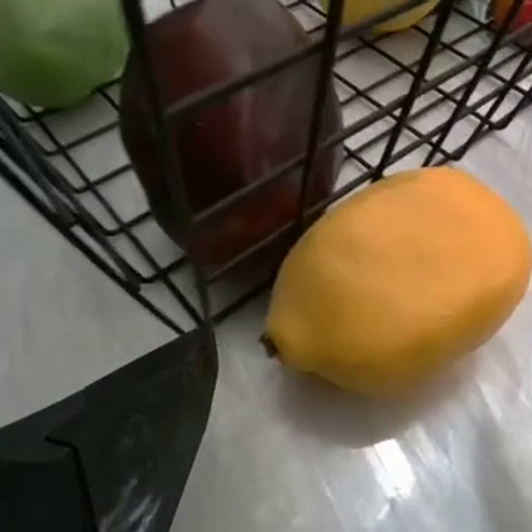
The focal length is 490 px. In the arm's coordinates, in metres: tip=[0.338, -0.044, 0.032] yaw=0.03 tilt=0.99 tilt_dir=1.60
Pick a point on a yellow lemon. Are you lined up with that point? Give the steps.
Yellow lemon: at (401, 281)
Spot straight below the gripper: (376, 351)
Offset right in the image ~ 0.006 m
Offset up in the image ~ 0.015 m
Image right, in the arm's axes = (cos(yaw), sin(yaw)) = (cos(0.03), sin(0.03)) = (1.000, 0.030)
Image up, in the arm's axes = (-sin(yaw), cos(yaw)) = (-0.030, 1.000)
Move = offset right * image right + offset up * image up = 0.006 * (1.000, 0.030) + 0.015 * (-0.030, 1.000) = (0.006, 0.015) m
Goal = tip + move = (0.338, -0.044) + (0.006, 0.015) = (0.344, -0.029) m
Distance to move = sqrt(0.006**2 + 0.015**2) = 0.016 m
Lined up (within 0.02 m)? 0.016 < 0.02, so yes
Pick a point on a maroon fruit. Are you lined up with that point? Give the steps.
Maroon fruit: at (223, 133)
Spot straight below the gripper: (376, 351)
Offset right in the image ~ -0.036 m
Offset up in the image ~ 0.044 m
Image right, in the arm's axes = (cos(yaw), sin(yaw)) = (cos(0.03), sin(0.03)) = (1.000, 0.030)
Image up, in the arm's axes = (-sin(yaw), cos(yaw)) = (-0.030, 1.000)
Move = offset right * image right + offset up * image up = -0.036 * (1.000, 0.030) + 0.044 * (-0.030, 1.000) = (-0.037, 0.043) m
Goal = tip + move = (0.338, -0.044) + (-0.037, 0.043) = (0.301, -0.001) m
Distance to move = sqrt((-0.037)**2 + 0.043**2) = 0.057 m
Lined up (within 0.02 m)? 0.057 >= 0.02, so no
